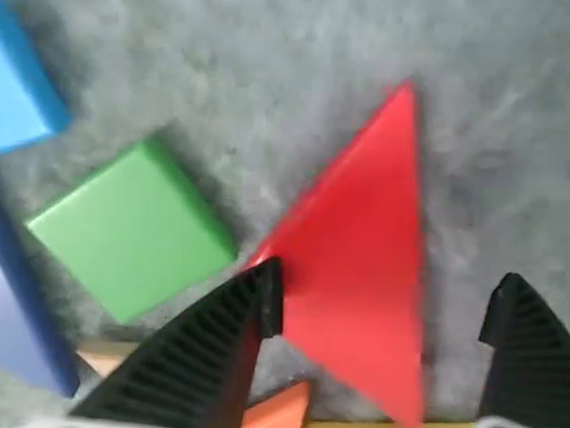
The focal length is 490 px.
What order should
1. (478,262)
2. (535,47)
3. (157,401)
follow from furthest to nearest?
(478,262), (535,47), (157,401)

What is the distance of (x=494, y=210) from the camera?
0.117m

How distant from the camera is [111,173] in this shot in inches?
4.31

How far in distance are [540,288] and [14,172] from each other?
13.3cm

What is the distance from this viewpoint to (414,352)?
0.128 meters

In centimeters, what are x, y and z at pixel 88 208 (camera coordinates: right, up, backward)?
(-4.4, 0.1, -11.3)

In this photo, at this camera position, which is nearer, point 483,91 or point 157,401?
point 157,401

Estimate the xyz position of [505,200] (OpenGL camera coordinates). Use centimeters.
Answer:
(5.2, 0.3, -11.6)

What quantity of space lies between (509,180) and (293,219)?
5.2 cm

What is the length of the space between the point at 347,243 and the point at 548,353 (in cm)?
4.6

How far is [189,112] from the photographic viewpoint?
0.113 meters

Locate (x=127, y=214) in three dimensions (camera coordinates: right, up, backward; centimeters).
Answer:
(-3.6, 0.0, -11.4)

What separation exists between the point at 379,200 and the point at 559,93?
0.151ft

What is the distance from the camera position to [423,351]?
13.7 centimetres

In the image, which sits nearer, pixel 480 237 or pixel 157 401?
pixel 157 401

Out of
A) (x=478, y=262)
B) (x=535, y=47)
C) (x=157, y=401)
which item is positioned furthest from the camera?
(x=478, y=262)

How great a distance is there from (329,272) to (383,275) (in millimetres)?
13

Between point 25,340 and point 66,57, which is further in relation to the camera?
point 25,340

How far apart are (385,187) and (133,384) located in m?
0.063

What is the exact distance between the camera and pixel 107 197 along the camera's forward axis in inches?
4.40

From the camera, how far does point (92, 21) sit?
0.343 ft

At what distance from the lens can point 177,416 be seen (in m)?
0.080

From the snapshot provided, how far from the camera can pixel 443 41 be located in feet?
0.340
